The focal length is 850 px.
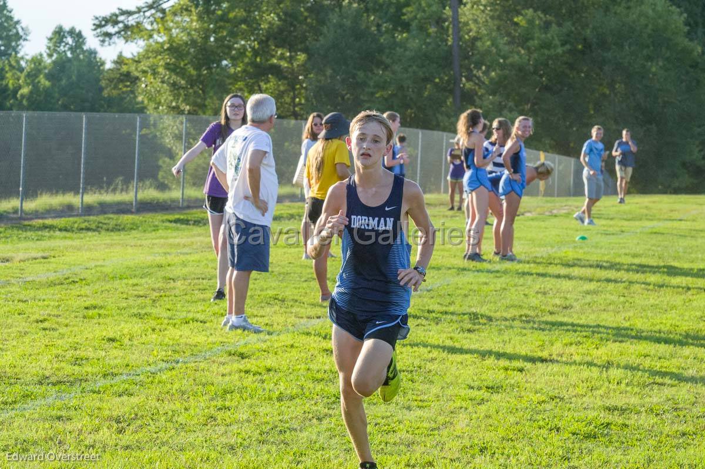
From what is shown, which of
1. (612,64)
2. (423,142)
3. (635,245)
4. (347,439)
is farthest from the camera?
(612,64)

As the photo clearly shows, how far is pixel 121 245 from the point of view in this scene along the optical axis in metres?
13.9

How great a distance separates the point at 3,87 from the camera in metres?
51.8

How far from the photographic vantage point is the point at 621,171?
25672 millimetres

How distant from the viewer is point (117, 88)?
160ft

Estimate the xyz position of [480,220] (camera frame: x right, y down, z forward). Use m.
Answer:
(1.76, -0.19, 11.67)

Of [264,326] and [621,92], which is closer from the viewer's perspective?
[264,326]

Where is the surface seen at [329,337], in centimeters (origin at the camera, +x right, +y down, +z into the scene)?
(-20, 87, 716)

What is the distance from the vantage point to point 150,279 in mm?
9992

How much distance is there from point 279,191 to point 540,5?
2506cm

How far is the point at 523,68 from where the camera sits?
140ft

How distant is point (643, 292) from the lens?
9.97 m

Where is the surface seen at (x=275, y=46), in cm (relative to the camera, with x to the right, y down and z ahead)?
(-411, -1003, 4525)

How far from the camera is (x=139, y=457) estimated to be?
4316mm

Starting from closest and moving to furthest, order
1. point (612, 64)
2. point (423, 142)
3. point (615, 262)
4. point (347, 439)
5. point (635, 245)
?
point (347, 439)
point (615, 262)
point (635, 245)
point (423, 142)
point (612, 64)

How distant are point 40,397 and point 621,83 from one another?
141 ft

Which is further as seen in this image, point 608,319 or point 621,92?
point 621,92

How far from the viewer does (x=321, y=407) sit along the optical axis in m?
5.23

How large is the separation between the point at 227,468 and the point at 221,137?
4954 mm

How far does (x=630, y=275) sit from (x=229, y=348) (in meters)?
6.50

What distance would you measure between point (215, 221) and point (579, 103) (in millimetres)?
39596

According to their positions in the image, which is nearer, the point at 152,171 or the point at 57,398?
the point at 57,398

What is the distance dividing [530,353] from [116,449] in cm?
355
